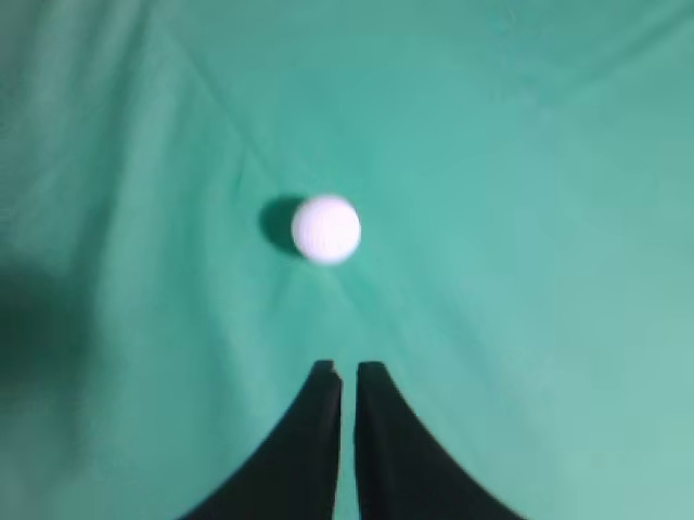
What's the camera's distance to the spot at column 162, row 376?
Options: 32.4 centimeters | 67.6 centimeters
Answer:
32.4 centimeters
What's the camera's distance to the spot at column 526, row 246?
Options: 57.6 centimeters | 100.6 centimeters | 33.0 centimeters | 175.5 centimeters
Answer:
33.0 centimeters
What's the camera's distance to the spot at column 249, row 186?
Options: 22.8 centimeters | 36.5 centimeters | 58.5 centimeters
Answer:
36.5 centimeters
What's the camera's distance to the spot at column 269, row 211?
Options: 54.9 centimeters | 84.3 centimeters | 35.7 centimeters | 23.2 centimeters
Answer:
35.7 centimeters
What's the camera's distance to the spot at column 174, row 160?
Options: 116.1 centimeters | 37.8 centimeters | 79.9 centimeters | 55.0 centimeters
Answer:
37.8 centimeters
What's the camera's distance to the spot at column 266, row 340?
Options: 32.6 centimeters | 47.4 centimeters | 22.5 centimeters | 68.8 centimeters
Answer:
32.6 centimeters
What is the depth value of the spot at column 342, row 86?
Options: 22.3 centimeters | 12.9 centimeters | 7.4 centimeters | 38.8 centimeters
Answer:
38.8 centimeters
